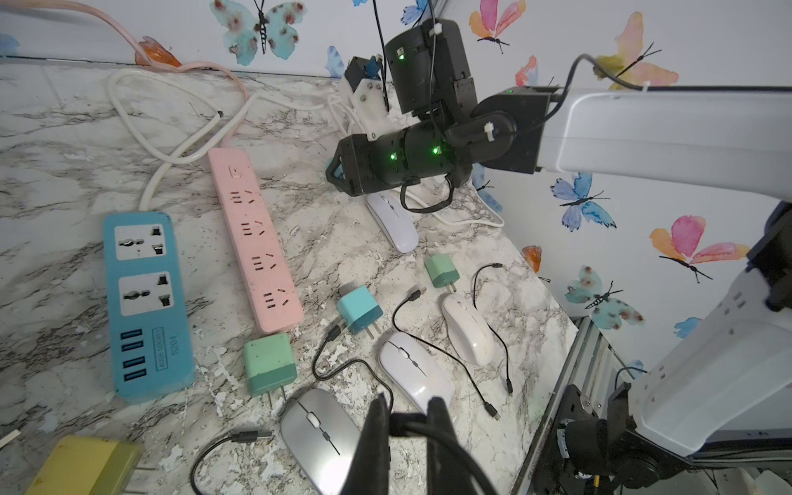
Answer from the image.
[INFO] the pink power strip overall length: 23 centimeters.
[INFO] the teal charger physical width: 4 centimeters.
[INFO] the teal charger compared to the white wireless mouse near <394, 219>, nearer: The teal charger.
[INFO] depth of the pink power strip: 29 centimeters.
